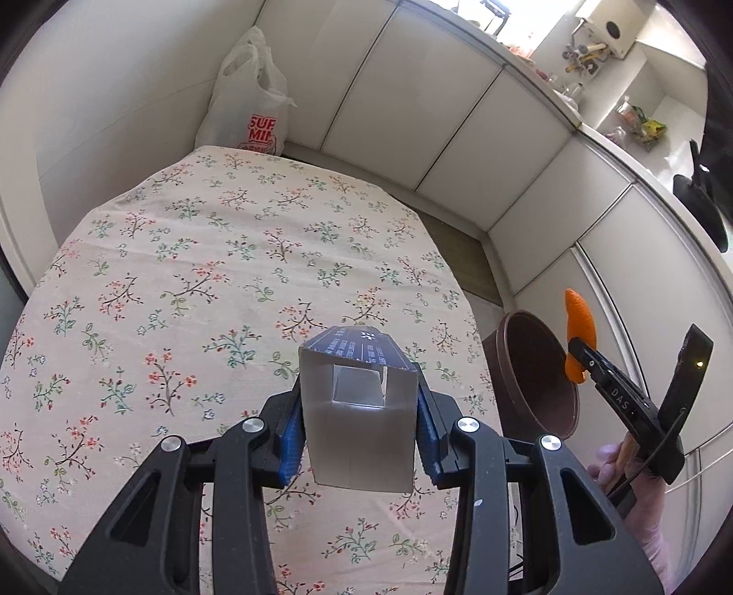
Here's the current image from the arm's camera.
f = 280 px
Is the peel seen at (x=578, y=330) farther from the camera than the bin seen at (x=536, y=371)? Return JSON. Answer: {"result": false}
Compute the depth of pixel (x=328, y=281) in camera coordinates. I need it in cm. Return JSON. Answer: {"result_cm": 35.1}
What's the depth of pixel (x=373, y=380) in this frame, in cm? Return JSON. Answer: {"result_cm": 8.6}
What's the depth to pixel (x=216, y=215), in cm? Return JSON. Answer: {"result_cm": 33.0}
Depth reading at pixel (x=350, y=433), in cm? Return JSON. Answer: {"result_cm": 8.2}
